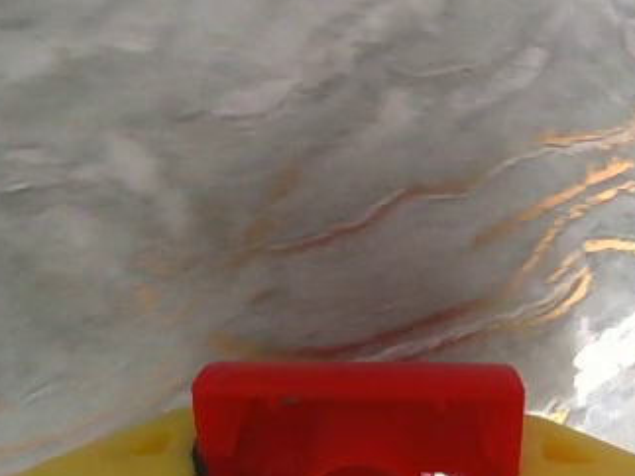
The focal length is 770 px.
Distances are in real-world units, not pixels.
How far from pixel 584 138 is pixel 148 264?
6.1 cm

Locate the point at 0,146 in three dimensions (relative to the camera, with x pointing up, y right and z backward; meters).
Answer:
(0.012, -0.043, -0.105)

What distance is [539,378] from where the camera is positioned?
0.353 feet

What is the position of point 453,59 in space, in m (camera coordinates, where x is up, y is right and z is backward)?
(0.023, 0.017, -0.096)

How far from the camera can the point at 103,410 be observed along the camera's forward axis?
0.12 meters

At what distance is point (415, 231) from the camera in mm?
103

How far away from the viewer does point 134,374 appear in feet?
0.37

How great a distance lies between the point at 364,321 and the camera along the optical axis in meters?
0.11

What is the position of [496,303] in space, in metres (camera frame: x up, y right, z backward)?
(-0.009, 0.024, -0.105)

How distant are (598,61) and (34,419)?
94 mm

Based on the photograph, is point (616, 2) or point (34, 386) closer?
point (616, 2)

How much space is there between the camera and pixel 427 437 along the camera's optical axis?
75 mm

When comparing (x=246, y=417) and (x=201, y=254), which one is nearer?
(x=246, y=417)

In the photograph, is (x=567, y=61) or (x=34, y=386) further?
(x=34, y=386)

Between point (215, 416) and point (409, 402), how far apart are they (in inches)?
0.74

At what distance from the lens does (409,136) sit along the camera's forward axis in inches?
3.91

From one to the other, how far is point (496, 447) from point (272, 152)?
4.7cm

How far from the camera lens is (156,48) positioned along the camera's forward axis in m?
0.10

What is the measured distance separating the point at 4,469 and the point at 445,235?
0.247ft

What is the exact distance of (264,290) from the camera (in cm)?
10.8

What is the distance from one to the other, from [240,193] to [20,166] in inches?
1.20
